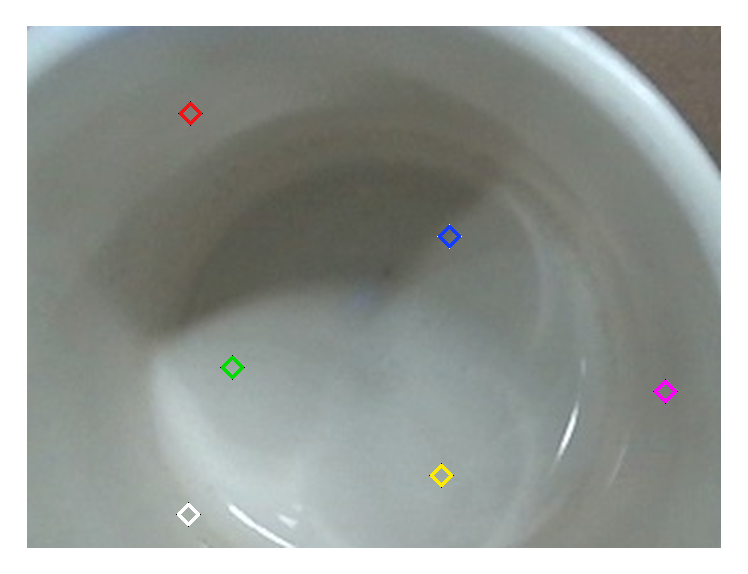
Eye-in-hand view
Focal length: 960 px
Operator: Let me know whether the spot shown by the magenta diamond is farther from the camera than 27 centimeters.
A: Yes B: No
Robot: B
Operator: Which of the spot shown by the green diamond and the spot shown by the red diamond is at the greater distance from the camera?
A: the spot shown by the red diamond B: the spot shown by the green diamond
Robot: B
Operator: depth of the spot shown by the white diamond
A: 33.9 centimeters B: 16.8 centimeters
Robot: B
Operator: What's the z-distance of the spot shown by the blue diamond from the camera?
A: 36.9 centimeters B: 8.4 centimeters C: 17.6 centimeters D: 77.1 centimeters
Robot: C
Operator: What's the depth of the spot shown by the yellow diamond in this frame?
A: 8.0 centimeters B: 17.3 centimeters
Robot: B
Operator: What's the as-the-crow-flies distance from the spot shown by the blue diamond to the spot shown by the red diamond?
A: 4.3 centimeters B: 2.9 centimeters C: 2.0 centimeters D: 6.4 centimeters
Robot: D
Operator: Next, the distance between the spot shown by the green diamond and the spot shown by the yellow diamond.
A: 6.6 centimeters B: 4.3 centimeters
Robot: B
